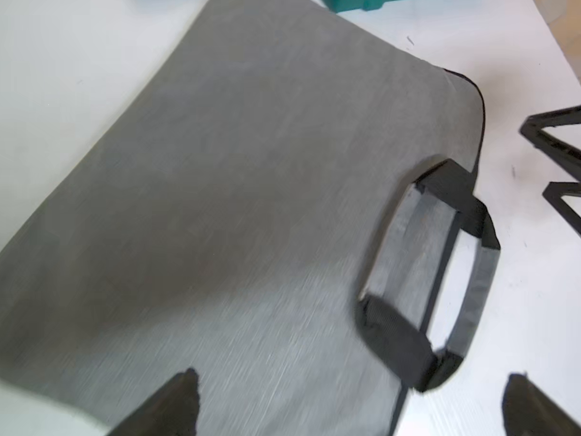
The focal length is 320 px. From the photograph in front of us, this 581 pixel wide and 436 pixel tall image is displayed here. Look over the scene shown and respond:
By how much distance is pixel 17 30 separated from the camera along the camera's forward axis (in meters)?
0.34

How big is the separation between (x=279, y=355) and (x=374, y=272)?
93 mm

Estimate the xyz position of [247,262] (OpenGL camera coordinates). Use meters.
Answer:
(-0.030, -0.032, -0.262)

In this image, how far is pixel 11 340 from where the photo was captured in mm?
249

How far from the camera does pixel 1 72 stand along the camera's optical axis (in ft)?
1.09

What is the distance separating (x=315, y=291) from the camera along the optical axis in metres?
0.26

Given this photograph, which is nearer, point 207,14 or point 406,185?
point 406,185

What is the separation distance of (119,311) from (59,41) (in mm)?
254

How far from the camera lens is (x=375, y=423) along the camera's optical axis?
24.2cm

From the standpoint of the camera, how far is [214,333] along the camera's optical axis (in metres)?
0.25

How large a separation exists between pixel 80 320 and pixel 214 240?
9.6 centimetres

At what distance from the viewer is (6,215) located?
0.30m

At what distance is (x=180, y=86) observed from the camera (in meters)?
0.30

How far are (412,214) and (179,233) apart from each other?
0.19 metres

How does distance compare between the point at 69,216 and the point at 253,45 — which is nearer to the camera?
the point at 69,216

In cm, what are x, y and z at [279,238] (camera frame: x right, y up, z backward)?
(-0.6, -1.5, -26.6)

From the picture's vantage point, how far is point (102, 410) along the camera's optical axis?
0.24 metres

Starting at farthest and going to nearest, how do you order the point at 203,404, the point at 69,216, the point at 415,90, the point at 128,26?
the point at 128,26, the point at 415,90, the point at 69,216, the point at 203,404

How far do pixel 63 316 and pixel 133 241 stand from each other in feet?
0.20

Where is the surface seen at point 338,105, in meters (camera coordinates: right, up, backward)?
(0.048, 0.100, -0.300)

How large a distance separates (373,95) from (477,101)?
0.12 m

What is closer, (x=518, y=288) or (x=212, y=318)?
(x=212, y=318)

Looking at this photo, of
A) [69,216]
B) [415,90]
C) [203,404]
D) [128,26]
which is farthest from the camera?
[128,26]
